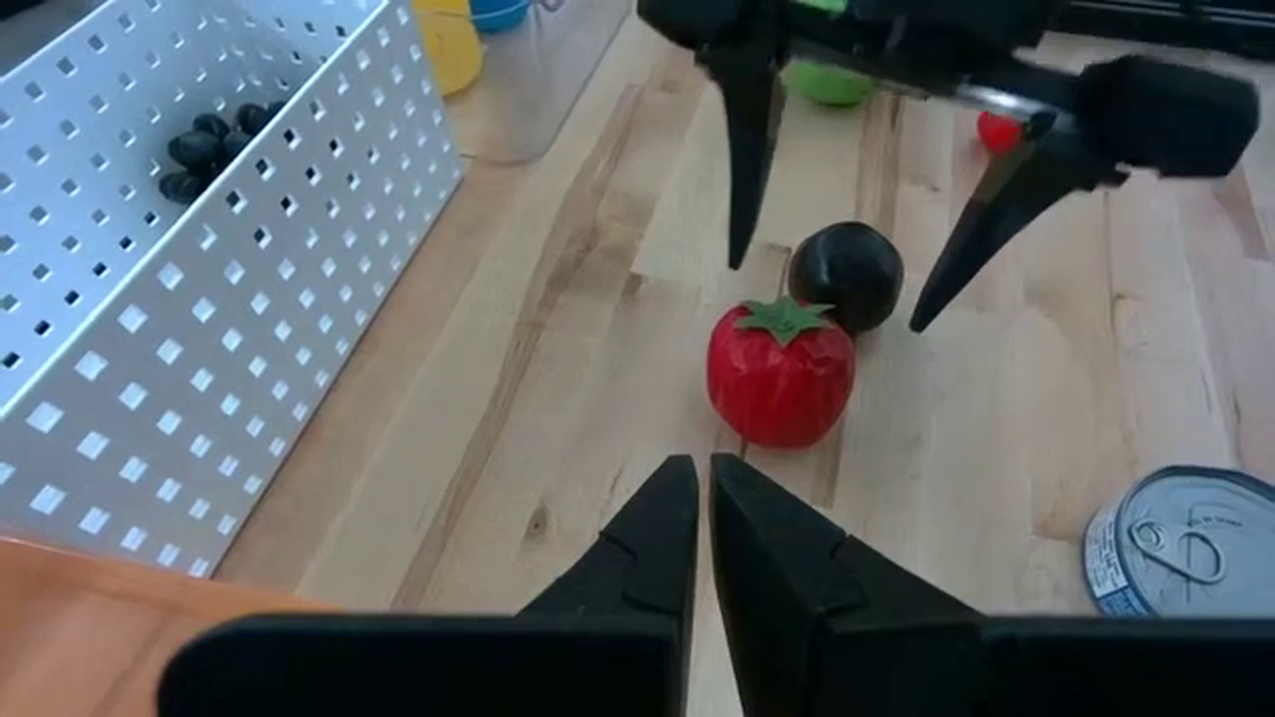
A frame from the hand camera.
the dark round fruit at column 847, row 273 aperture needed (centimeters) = 5.5
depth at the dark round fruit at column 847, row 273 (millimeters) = 312
